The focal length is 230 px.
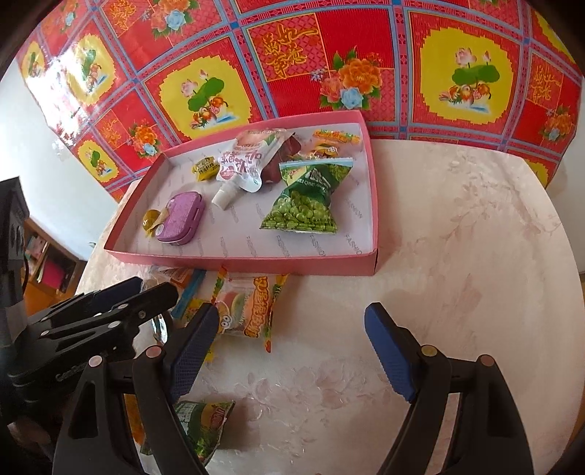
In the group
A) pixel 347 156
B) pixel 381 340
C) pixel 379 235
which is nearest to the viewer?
pixel 381 340

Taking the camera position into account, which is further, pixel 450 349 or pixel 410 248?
pixel 410 248

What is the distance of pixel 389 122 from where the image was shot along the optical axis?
0.662 feet

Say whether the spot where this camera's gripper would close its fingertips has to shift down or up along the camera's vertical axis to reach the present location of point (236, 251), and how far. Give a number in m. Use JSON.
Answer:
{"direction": "up", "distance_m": 0.031}

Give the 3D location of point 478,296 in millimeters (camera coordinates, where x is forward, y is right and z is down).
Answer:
(109, 124, 35)

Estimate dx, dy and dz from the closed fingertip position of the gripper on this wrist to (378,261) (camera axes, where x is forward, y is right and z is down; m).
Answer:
(0.016, 0.057, -0.025)

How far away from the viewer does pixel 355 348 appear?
0.120m

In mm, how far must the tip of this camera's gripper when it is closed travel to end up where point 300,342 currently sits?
25

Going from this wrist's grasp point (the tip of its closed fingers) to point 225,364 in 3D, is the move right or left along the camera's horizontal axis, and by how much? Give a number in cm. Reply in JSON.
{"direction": "left", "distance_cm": 4.7}

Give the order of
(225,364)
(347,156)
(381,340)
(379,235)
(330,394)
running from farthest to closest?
1. (347,156)
2. (379,235)
3. (225,364)
4. (330,394)
5. (381,340)

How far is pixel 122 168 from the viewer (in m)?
0.313

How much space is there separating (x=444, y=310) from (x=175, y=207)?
248 mm

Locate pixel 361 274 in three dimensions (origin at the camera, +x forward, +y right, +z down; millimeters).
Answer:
(141, 44, 19)

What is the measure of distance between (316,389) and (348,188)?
15.4 centimetres

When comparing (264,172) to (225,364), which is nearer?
(225,364)

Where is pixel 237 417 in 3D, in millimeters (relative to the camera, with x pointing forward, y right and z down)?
(111, -36, 112)

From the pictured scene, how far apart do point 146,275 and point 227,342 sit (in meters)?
0.125

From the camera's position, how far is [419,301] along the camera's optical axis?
124 mm

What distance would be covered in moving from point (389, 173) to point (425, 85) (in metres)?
0.106

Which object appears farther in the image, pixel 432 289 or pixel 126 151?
pixel 126 151

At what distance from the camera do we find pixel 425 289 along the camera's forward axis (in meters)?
0.126

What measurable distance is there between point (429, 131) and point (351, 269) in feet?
0.639

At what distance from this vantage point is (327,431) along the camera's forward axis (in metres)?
0.096

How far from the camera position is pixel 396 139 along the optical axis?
0.217 meters

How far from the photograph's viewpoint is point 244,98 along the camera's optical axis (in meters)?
0.206

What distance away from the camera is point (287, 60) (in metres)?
0.163

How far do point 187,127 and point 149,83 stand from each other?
0.281ft
